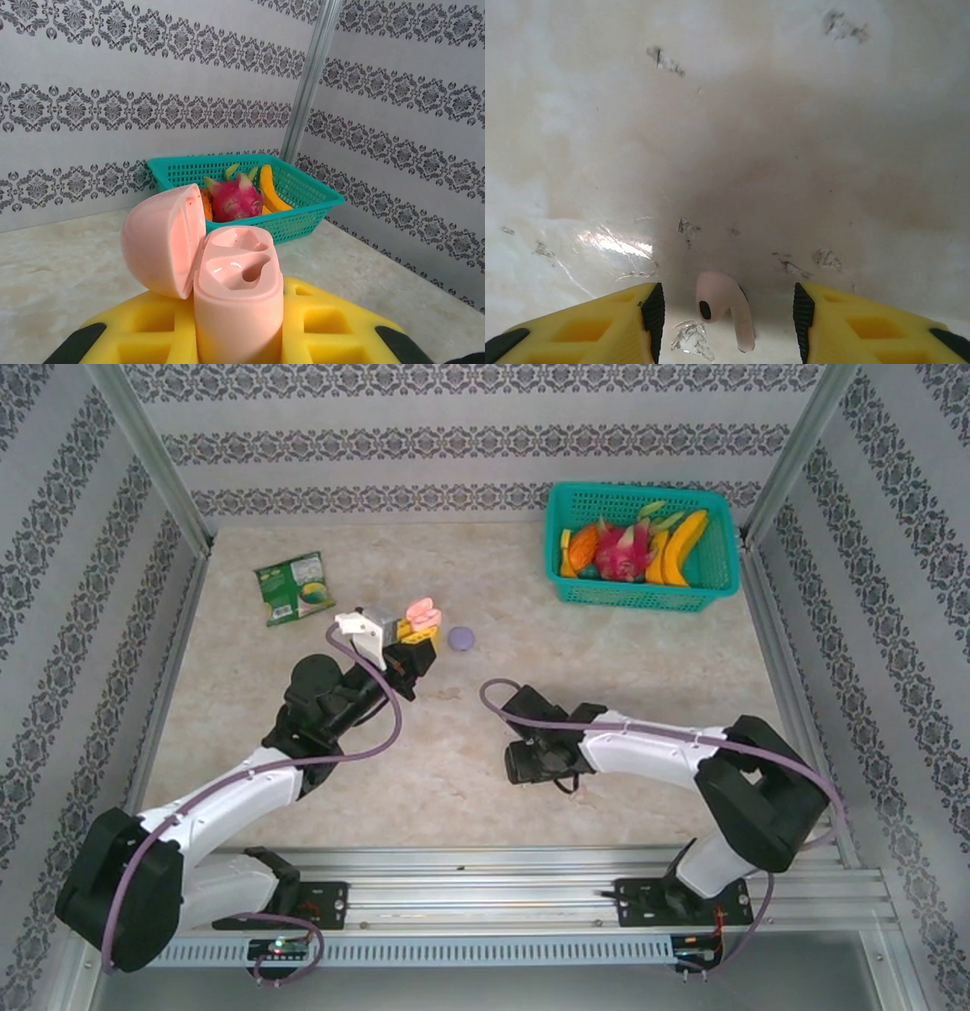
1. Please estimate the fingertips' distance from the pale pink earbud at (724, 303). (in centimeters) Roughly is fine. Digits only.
1
